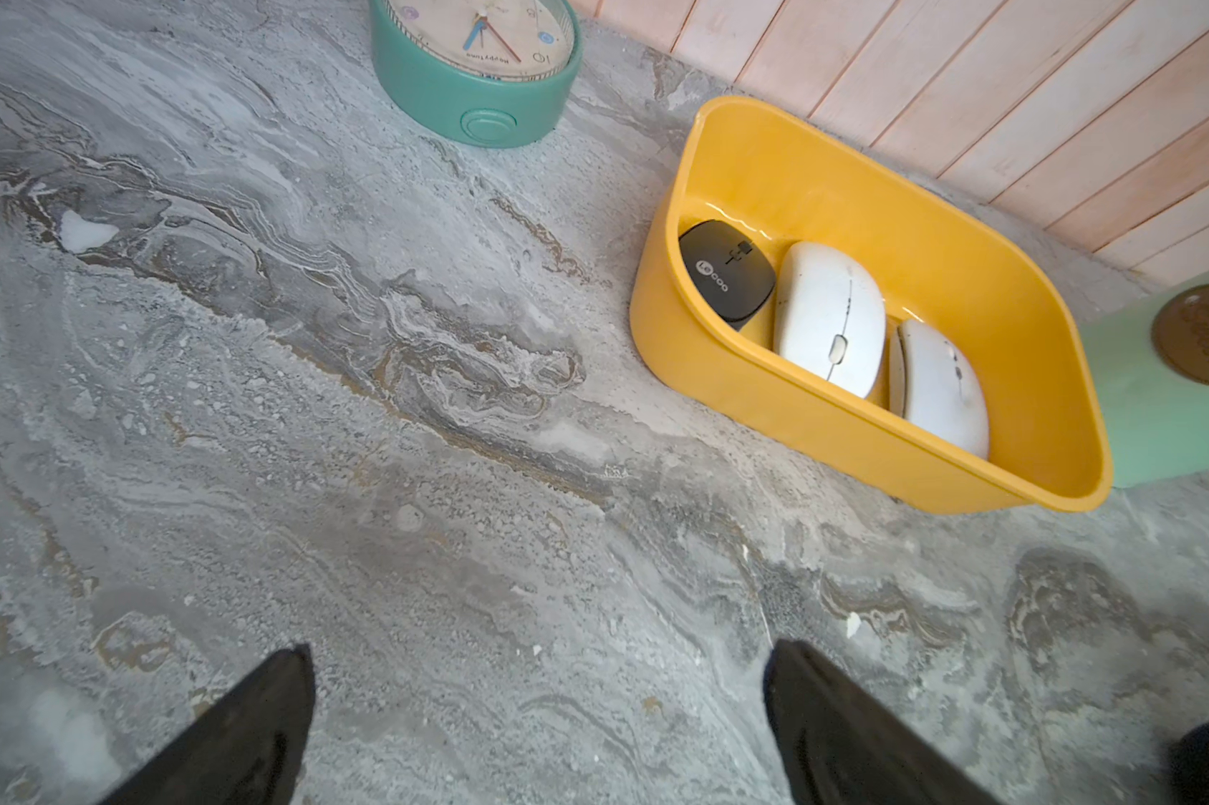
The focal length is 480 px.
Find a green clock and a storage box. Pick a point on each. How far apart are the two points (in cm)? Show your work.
Green clock: pixel (473, 25), depth ≈ 27.7 cm
Storage box: pixel (764, 174), depth ≈ 28.6 cm
Difference in the image plane ≈ 18.8 cm
Depth difference = 28.6 - 27.7 = 0.9 cm
Total distance = √(difference in the image plane² + depth difference²) = √(18.8² + 0.9²) = 18.8 cm
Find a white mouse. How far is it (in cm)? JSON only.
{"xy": [831, 311], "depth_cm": 25.2}
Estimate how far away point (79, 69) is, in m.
0.231
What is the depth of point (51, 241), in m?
0.197
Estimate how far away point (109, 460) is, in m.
0.173
